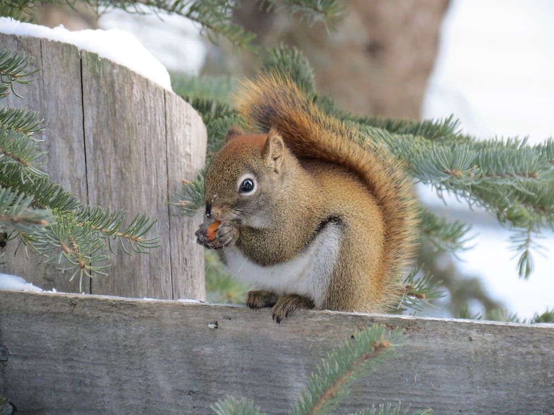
Q: I'd like the distance from the camera to the red squirrel.
A: Maybe 61.9 centimeters.
